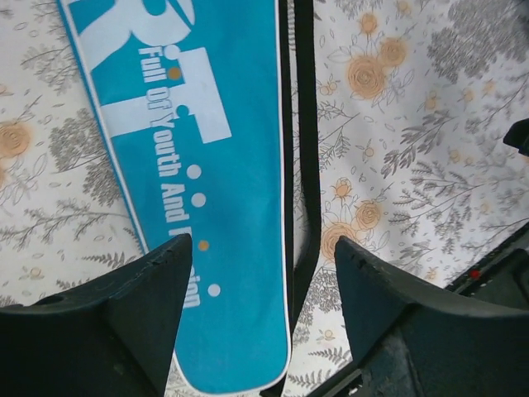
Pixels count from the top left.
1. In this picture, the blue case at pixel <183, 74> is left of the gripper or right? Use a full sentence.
The side of the gripper that the blue case at pixel <183, 74> is on is the left.
